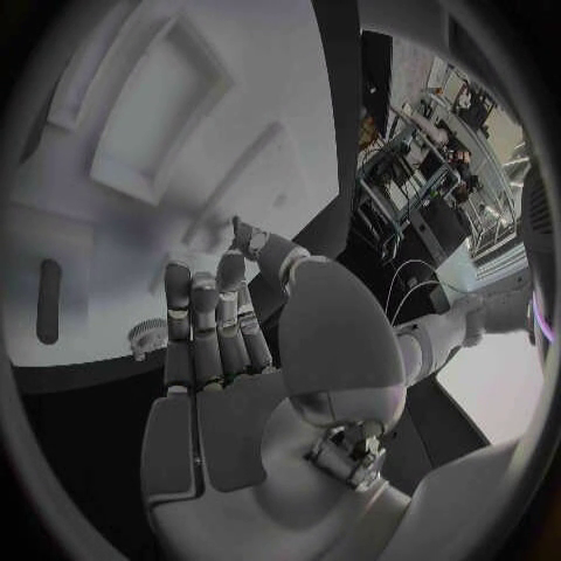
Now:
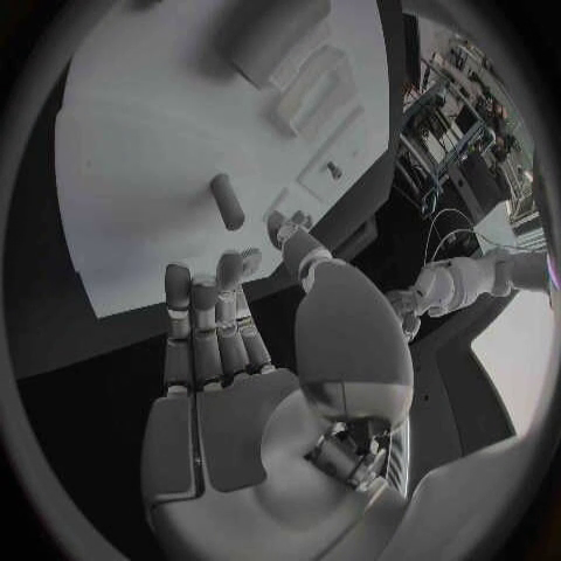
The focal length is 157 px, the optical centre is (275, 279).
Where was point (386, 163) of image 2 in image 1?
[340, 208]
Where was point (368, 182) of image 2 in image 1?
[316, 235]
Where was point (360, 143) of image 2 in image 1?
[289, 184]
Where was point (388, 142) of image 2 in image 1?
[339, 184]
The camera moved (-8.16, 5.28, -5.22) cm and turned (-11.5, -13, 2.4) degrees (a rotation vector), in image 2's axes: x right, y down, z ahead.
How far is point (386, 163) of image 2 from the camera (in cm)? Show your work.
Same point in image 1: (340, 208)
Lens distortion: too large to triangulate
Estimated depth ≈ 27.6 cm
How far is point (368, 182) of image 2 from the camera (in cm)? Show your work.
Same point in image 1: (316, 235)
Lens distortion: too large to triangulate
Estimated depth ≈ 31.6 cm
